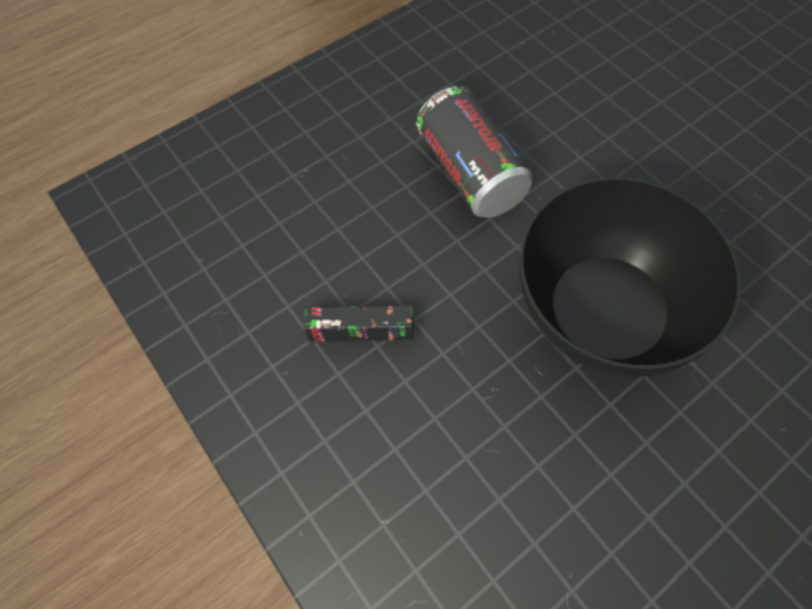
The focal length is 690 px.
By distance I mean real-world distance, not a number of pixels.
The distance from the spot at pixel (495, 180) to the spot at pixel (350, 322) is 0.18 meters.
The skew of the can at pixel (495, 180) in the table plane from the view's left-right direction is 63 degrees.
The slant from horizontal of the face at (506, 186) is 89 degrees.
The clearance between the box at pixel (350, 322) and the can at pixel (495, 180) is 0.11 meters.
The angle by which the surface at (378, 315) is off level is 0 degrees.
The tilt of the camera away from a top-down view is 26 degrees.
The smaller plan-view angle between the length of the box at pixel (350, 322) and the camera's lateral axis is 0 degrees.
